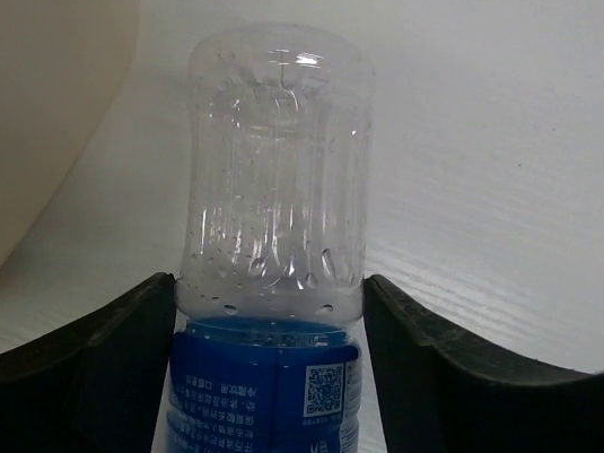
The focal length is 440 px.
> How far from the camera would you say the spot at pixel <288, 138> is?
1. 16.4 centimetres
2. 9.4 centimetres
1. 16.4 centimetres
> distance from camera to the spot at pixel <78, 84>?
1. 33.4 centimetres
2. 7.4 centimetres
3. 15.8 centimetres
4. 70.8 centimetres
3. 15.8 centimetres
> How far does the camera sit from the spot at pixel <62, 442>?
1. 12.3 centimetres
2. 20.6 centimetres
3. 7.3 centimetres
3. 7.3 centimetres
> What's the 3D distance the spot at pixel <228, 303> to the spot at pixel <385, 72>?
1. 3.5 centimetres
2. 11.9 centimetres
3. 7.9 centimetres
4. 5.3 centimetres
2. 11.9 centimetres
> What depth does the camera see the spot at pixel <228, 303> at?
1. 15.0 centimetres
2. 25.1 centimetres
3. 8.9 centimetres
1. 15.0 centimetres
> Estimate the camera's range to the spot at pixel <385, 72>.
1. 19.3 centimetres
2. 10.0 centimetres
1. 19.3 centimetres
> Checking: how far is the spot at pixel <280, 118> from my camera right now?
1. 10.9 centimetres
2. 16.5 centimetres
2. 16.5 centimetres
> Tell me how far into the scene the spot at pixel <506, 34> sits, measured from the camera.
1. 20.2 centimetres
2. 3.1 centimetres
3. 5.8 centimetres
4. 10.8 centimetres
1. 20.2 centimetres
